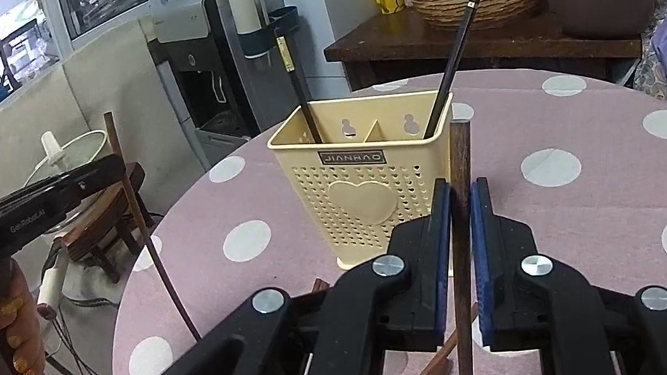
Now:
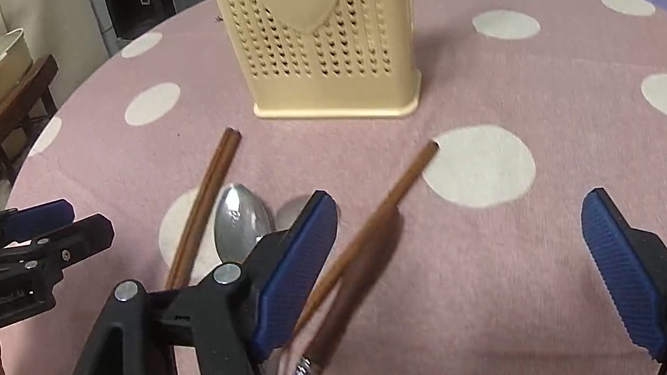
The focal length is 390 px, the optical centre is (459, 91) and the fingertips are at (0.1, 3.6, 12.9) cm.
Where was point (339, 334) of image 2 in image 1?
out of view
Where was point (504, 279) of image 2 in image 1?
out of view
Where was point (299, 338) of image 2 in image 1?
out of view
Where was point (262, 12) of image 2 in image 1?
[337, 208]
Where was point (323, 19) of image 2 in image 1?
[387, 217]
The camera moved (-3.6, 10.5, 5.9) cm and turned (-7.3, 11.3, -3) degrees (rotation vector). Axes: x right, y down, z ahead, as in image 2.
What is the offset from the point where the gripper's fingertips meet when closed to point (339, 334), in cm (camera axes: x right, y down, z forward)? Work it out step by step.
In image 1: out of view, so can't triangulate
Depth by eye ~ 14.8 cm
Right of the camera ~ -5.5 cm
Down from the camera ~ 11.2 cm
From the fingertips = (right, down, depth) - fingertips = (-5.5, 11.2, 14.8) - (0.1, 3.6, 12.9) = (-5.6, 7.6, 1.9) cm
Between the fingers? no
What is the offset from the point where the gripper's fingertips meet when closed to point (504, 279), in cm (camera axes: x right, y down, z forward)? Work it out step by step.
In image 1: out of view, so can't triangulate
Depth by eye ~ 17.5 cm
Right of the camera ~ 2.2 cm
Down from the camera ~ 9.2 cm
From the fingertips = (right, down, depth) - fingertips = (2.2, 9.2, 17.5) - (0.1, 3.6, 12.9) = (2.1, 5.6, 4.6) cm
Between the fingers? no
